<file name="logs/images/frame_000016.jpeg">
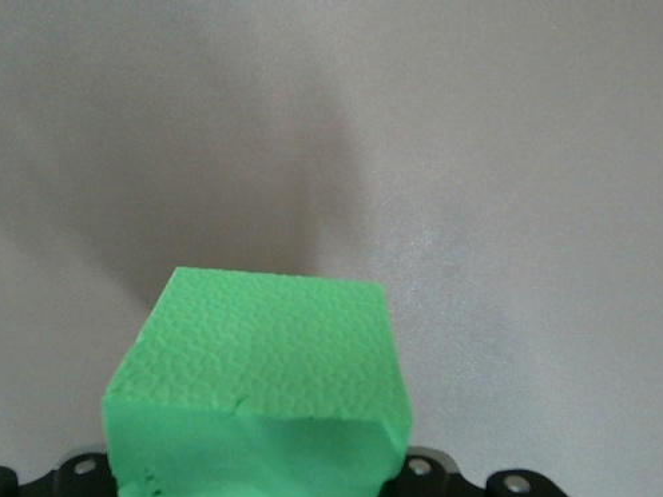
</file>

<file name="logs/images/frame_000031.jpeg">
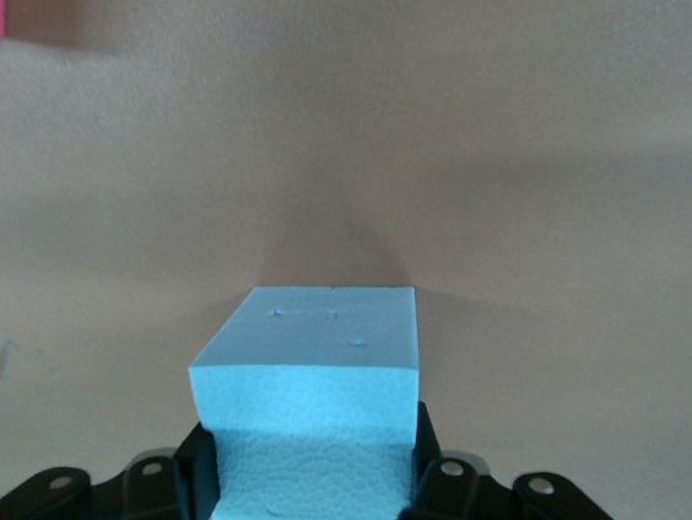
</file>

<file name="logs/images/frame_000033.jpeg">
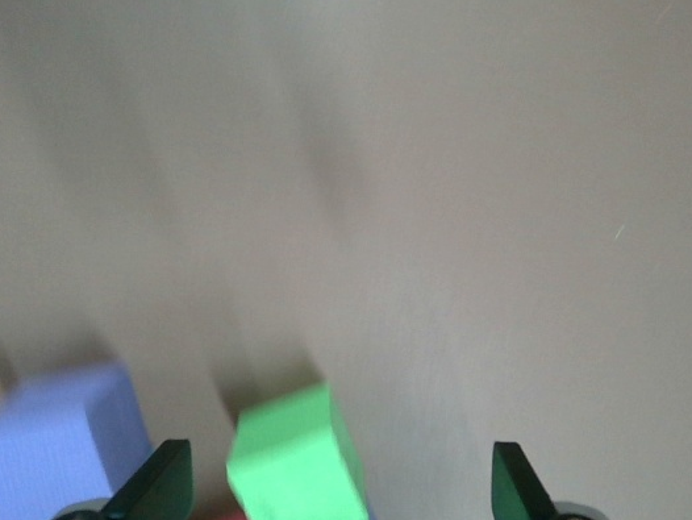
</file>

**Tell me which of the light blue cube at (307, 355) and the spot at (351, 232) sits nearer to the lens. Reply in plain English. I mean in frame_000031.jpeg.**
The light blue cube at (307, 355) is nearer the lens.

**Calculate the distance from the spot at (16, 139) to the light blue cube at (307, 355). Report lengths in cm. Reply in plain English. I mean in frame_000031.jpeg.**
About 13.6 cm.

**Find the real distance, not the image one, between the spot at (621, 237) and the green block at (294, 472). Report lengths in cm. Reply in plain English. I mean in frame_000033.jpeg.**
Straight line: 24.3 cm.

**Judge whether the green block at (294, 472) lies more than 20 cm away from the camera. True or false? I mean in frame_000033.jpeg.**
True

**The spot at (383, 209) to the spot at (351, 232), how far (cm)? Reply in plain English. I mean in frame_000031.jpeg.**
1.4 cm

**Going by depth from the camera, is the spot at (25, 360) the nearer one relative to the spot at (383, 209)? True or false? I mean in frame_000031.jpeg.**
False

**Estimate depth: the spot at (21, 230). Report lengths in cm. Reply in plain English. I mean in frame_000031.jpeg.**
The spot at (21, 230) sits about 17.9 cm away.

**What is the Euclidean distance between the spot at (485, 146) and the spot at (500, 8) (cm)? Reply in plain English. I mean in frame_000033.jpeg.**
About 7.7 cm, straight-line.

